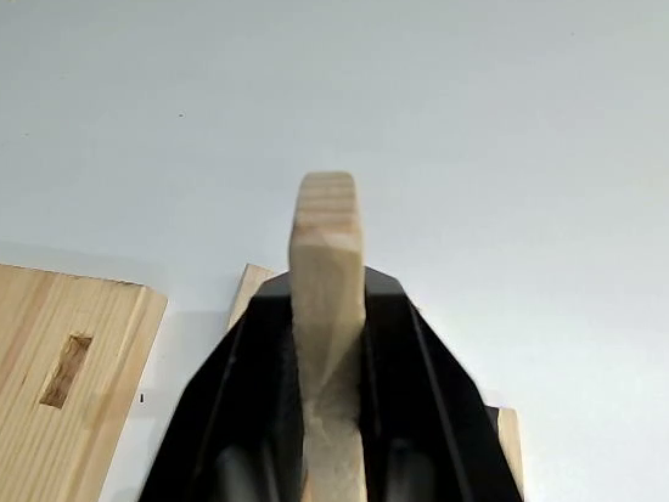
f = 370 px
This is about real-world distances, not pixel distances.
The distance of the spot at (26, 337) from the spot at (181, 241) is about 9.3 cm.
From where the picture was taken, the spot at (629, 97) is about 26.6 cm away.
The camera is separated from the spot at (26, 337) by 19.7 cm.
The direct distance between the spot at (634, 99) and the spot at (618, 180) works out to 7.7 cm.
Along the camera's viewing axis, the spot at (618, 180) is 23.7 cm out.
